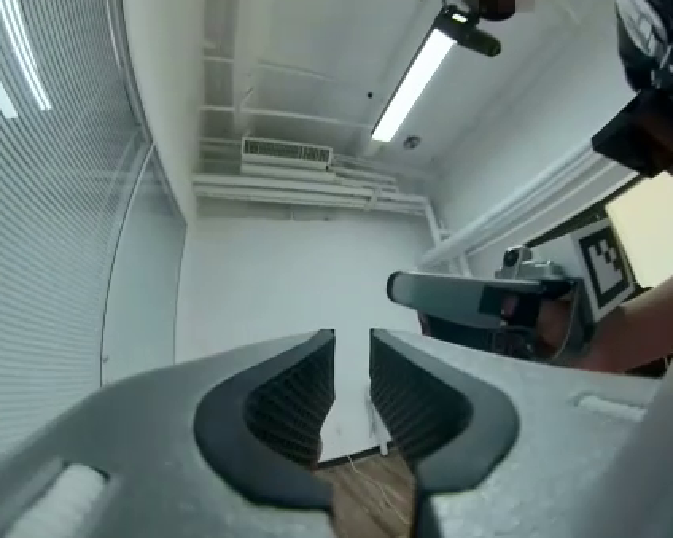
Depth reading at point (323,59)?
A) 95 centimeters
B) 164 centimeters

B) 164 centimeters

Is point (306,319) nearer than 100 centimeters to the camera or not?
A) No
B) Yes

A) No

Compute the norm of the vector from point (309,196) to point (229,234).
A) 97 centimeters
B) 46 centimeters

A) 97 centimeters

